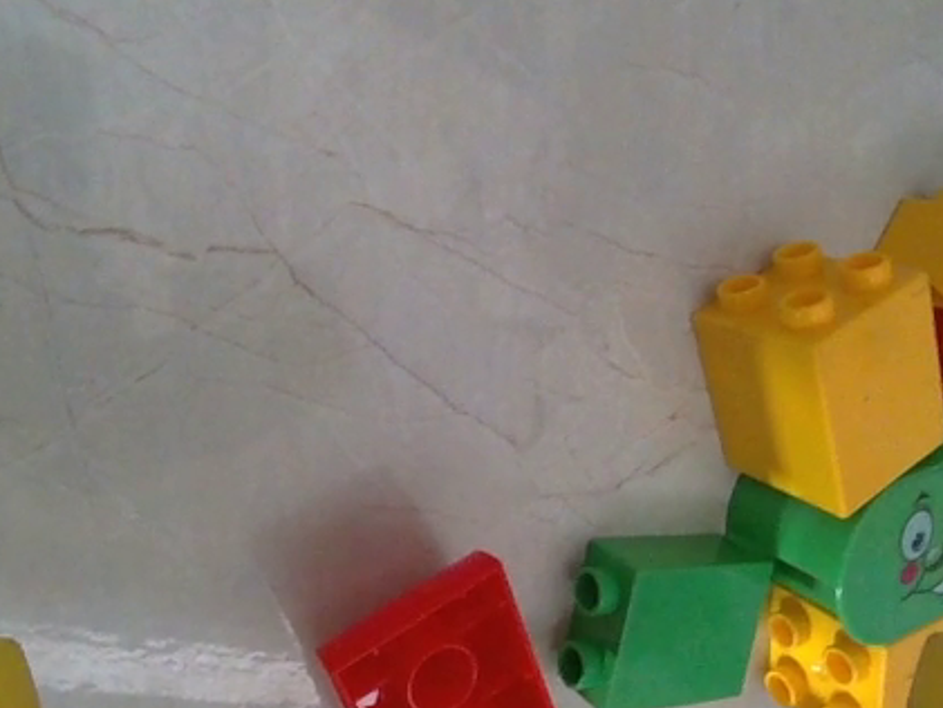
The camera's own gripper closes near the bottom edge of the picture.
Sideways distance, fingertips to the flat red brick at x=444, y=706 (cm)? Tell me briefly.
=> Close to 0.4 cm to the left.
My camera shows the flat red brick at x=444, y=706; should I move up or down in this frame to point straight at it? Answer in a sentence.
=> Nudge it down.
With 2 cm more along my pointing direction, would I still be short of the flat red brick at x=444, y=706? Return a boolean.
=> true
